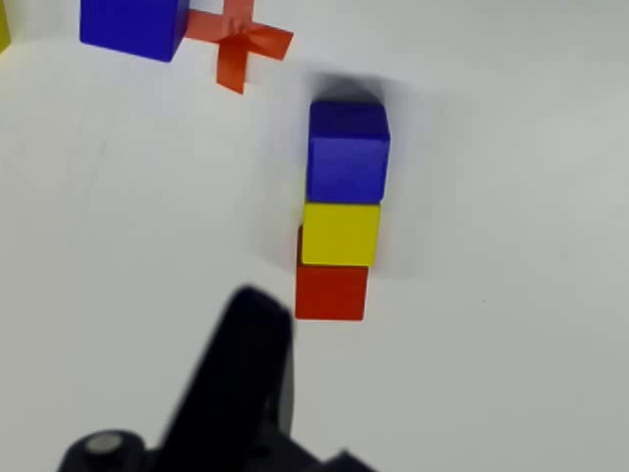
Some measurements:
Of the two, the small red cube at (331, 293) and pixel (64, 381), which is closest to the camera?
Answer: The closer one is the small red cube at (331, 293).
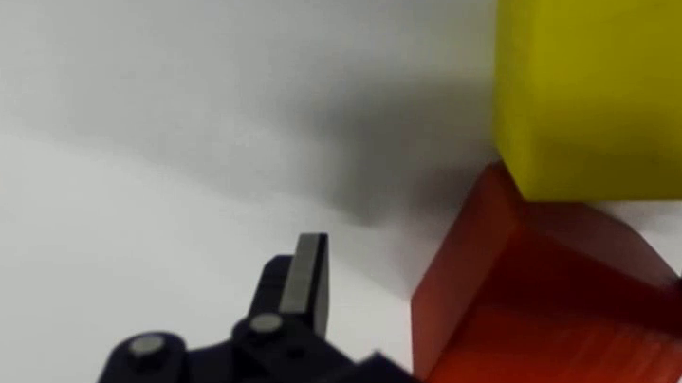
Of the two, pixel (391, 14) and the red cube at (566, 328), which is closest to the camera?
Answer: The closer one is the red cube at (566, 328).
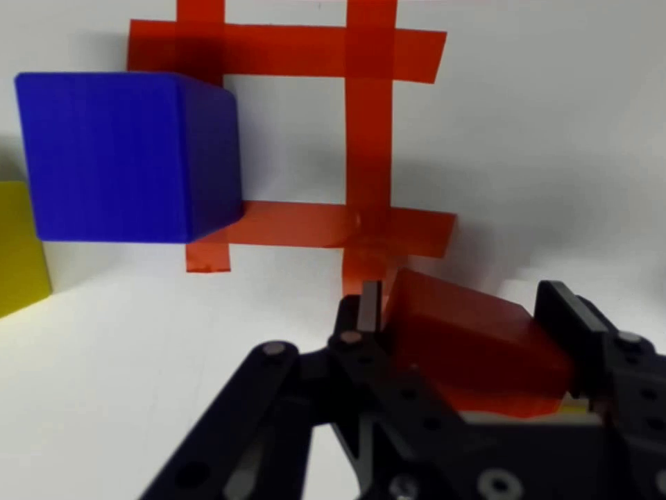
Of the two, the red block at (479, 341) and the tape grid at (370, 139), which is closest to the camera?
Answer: The closer one is the red block.
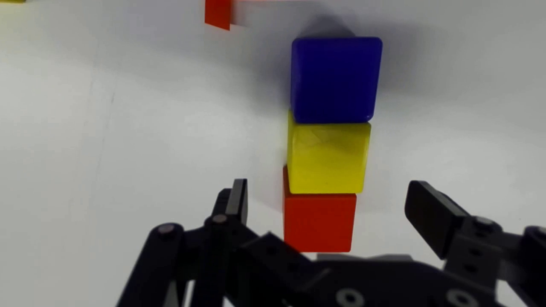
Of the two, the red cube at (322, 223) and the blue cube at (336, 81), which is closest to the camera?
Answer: The closer one is the blue cube.
